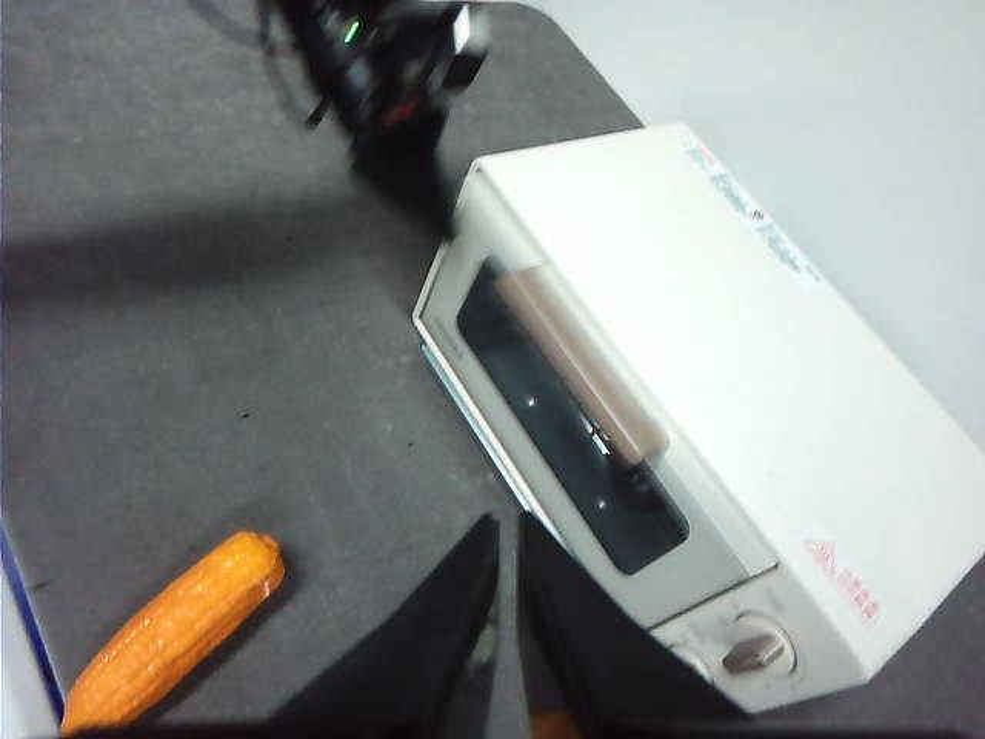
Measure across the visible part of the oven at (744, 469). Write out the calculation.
True span ≈ 36.0 cm
Opposite edges: (469, 169), (903, 643)
Span in pixels = √((903 - 469)² + (643 - 169)²) = 643 px
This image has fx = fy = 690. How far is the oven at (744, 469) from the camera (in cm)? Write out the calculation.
Distance from the camera = focal length × true span / span in pixels = 690 × 36.0 / 643 = 38.6 cm
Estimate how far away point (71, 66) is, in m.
0.631
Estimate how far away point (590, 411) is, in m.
0.382
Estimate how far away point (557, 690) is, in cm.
8.1
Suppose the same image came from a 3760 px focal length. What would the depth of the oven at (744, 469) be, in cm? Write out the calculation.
Distance from the camera = focal length × true span / span in pixels = 3760 × 36.0 / 643 = 210.5 cm
